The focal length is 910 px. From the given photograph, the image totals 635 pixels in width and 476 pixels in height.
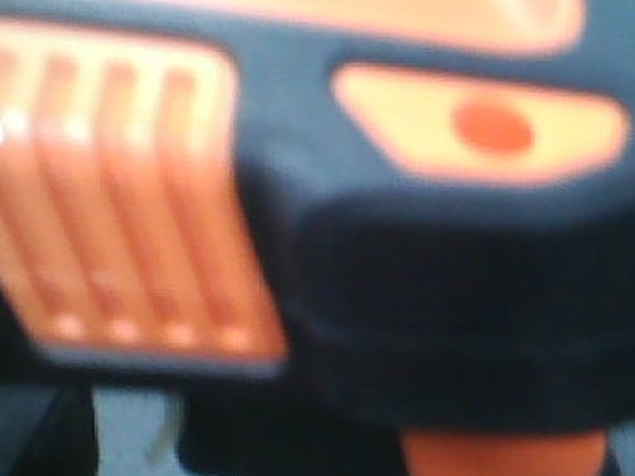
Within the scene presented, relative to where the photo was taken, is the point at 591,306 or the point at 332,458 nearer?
the point at 591,306

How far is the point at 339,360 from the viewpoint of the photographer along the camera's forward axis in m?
0.06

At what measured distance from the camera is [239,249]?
0.06 meters

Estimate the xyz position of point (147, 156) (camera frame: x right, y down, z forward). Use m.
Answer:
(-0.010, -0.005, 0.057)

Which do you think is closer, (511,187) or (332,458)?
(511,187)

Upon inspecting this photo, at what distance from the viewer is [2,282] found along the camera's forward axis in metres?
0.06

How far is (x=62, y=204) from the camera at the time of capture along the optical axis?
6.0 centimetres

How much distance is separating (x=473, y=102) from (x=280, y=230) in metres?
0.01

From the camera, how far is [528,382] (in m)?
0.06

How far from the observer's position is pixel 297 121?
0.06m

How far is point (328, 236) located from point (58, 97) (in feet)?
0.06

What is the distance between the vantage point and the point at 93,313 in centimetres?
6.5

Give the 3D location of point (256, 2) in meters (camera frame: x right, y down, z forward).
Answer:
(-0.004, -0.016, 0.062)

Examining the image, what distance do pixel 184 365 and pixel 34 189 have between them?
0.054ft

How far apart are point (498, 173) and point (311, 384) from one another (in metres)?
0.02

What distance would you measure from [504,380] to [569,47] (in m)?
0.02

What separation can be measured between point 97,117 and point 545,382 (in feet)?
0.11

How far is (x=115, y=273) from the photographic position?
0.206 ft

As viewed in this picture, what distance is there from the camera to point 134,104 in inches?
2.28

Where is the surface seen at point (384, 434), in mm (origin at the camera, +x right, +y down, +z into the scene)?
(5, 16, 75)
